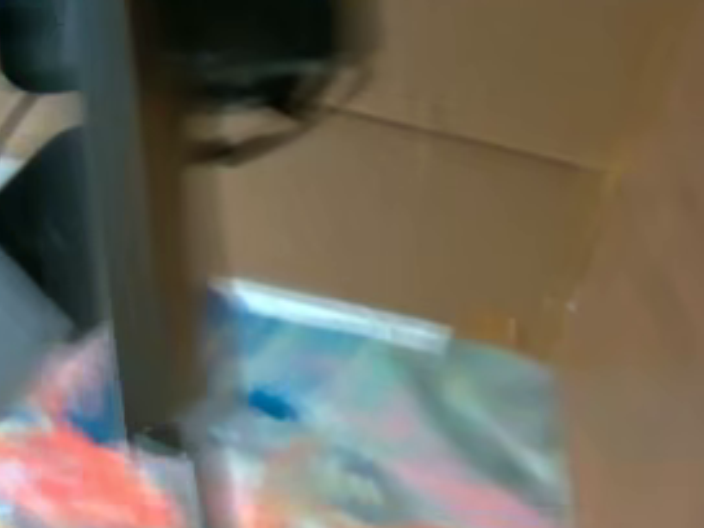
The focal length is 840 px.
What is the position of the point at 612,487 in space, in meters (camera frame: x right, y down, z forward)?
(0.183, 0.157, 0.579)

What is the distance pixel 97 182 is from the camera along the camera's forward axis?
12.6 cm

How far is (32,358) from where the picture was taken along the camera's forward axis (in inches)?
11.47

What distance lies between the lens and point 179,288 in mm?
131

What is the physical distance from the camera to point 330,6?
0.694 feet

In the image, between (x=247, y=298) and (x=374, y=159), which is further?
(x=247, y=298)

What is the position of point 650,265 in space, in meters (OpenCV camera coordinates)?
(0.218, 0.001, 0.609)

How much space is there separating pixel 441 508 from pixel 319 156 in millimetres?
468

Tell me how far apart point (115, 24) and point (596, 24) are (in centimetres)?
64.0

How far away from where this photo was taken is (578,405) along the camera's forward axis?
0.70 m

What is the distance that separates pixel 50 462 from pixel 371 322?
0.48 meters

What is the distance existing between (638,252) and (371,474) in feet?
1.56

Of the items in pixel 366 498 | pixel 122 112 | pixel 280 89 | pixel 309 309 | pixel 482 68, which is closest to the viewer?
pixel 122 112

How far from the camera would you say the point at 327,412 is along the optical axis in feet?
3.14

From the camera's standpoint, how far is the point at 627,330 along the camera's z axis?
627 millimetres

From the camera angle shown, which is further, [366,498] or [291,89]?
[366,498]

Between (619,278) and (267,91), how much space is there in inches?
20.54

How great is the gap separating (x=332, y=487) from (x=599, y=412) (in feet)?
1.50

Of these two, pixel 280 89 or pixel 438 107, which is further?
pixel 438 107

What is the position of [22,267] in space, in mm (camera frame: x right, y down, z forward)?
(-112, 2, 287)

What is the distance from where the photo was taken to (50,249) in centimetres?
28.5

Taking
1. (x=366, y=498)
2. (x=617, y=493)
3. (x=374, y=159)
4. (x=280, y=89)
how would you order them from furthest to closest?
(x=366, y=498) > (x=374, y=159) > (x=617, y=493) > (x=280, y=89)

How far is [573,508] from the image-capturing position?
651 mm
